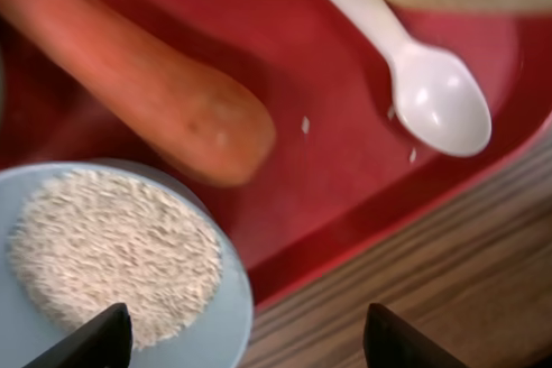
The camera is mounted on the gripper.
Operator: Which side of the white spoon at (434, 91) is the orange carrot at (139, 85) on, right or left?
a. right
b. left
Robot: b
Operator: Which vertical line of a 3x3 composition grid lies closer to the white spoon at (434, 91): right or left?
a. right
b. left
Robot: a
